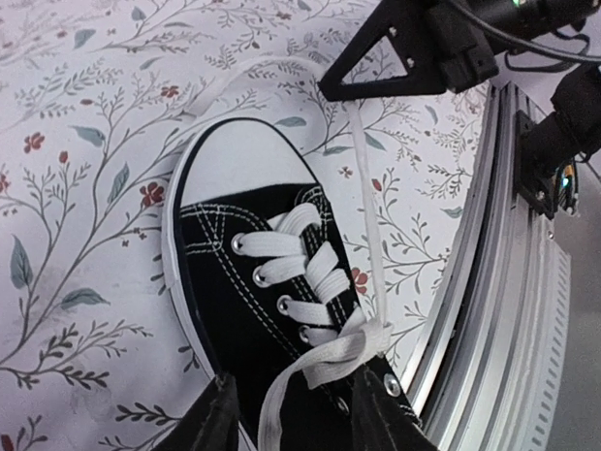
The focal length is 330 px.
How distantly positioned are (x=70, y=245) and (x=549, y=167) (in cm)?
47.4

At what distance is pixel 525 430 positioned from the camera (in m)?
0.185

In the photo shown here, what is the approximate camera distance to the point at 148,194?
0.580 feet

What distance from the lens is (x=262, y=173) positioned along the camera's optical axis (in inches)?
6.15

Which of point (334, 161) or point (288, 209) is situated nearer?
point (288, 209)

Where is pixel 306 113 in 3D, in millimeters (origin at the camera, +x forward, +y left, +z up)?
(247, -5, 86)

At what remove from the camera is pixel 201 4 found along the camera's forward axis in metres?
0.278

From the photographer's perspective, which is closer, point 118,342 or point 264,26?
point 118,342

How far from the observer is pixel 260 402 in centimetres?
11.9

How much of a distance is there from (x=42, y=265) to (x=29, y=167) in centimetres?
6.7

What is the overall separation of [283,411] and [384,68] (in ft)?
1.093

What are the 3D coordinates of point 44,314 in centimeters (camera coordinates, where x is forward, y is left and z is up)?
(12.8, 12.9, -4.6)

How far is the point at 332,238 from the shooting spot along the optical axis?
0.498ft

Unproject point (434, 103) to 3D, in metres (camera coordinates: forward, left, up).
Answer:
(0.325, -0.147, 0.133)

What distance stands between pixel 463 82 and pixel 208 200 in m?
0.143

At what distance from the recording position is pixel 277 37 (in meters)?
0.286

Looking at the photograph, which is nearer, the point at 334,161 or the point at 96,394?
the point at 96,394

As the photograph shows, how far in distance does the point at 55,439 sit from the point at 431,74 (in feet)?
0.908

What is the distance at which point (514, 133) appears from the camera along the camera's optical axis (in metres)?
0.374

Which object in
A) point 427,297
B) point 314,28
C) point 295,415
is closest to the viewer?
point 295,415

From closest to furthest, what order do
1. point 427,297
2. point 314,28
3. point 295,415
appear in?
point 295,415, point 427,297, point 314,28

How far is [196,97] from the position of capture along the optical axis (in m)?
0.219

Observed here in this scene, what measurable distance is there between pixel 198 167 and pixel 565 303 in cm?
36.1
